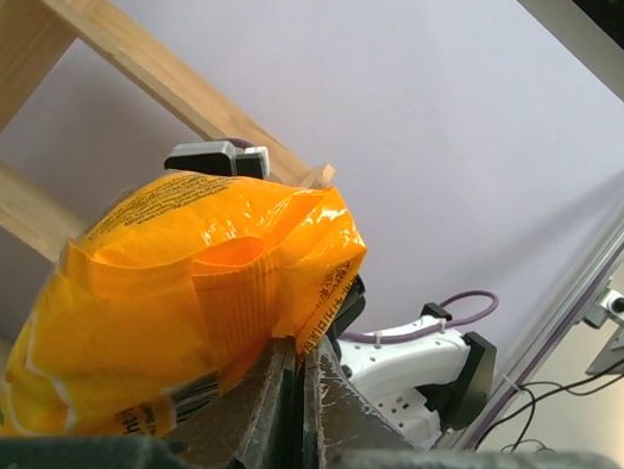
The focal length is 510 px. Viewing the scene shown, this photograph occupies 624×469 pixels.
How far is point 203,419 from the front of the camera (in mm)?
84

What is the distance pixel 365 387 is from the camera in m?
0.45

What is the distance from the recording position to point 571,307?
83.0 cm

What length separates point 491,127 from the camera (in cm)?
86.0

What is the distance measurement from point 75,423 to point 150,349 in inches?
1.30

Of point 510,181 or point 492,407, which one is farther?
point 510,181

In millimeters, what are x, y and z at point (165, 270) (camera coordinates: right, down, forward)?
(-37, 9, 130)

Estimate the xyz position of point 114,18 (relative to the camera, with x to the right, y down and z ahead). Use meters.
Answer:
(-0.267, -0.292, 0.711)

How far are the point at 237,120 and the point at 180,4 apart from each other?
235 mm

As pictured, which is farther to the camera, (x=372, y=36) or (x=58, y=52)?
(x=372, y=36)

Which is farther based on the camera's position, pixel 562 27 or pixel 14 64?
pixel 562 27

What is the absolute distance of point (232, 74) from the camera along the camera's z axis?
0.83 metres

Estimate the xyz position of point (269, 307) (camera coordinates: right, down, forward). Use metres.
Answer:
(-0.011, 0.019, 0.135)

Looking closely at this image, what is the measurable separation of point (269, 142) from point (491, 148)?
38.1cm

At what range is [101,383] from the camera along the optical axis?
0.454ft

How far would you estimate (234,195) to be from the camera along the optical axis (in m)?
0.14

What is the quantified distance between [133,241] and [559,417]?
2.97m

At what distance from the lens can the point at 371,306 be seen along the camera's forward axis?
0.86 metres

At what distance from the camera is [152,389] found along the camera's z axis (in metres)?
0.14

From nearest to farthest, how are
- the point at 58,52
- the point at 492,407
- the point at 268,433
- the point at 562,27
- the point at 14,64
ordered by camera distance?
the point at 268,433 → the point at 14,64 → the point at 58,52 → the point at 492,407 → the point at 562,27

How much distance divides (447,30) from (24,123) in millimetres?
693

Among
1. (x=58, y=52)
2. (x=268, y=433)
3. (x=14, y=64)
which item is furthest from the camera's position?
(x=58, y=52)

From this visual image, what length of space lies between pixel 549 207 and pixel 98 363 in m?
0.88
